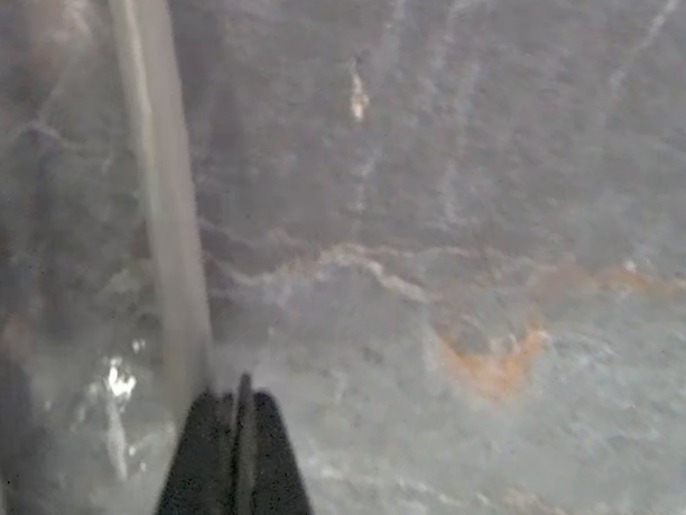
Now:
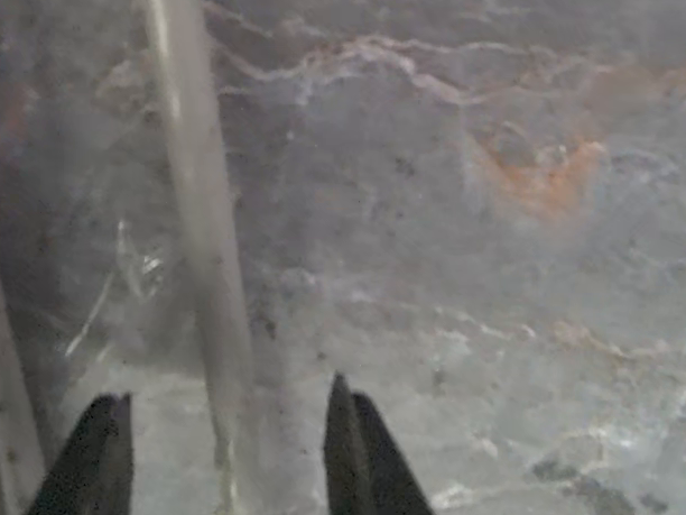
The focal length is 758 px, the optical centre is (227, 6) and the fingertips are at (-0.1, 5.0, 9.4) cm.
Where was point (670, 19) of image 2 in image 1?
[605, 225]
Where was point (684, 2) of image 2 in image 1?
[617, 210]
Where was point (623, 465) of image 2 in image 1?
out of view
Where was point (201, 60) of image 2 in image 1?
[196, 275]
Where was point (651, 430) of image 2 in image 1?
out of view
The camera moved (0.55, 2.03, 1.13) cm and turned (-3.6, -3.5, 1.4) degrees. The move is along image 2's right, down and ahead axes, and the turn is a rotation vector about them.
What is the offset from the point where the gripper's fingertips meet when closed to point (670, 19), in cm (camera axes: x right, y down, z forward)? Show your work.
Match in image 1: (605, 225)
Lens distortion: small, but non-square pixels can throw off triangulation
Depth ≈ 9.9 cm
Right of the camera = (x − centre x) × depth ÷ focal length = (670 − 227) × 9.9 ÷ 758 = 5.8 cm
Down from the camera = (y − centre y) × depth ÷ focal length = (19 − 6) × 9.9 ÷ 758 = 0.2 cm
From the fingertips = (right, down, depth) − fingertips = (5.8, 0.2, 9.9) − (-0.1, 5.0, 9.4) = (5.9, -4.8, 0.5) cm
Between the fingers? no
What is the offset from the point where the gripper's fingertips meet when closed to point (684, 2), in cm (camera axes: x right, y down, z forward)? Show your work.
Match in image 1: (617, 210)
Lens distortion: small, but non-square pixels can throw off triangulation
Depth ≈ 9.9 cm
Right of the camera = (x − centre x) × depth ÷ focal length = (684 − 227) × 9.9 ÷ 758 = 6.0 cm
Down from the camera = (y − centre y) × depth ÷ focal length = (2 − 6) × 9.9 ÷ 758 = -0.1 cm
From the fingertips = (right, down, depth) − fingertips = (6.0, -0.1, 9.9) − (-0.1, 5.0, 9.4) = (6.1, -5.1, 0.5) cm
Between the fingers? no
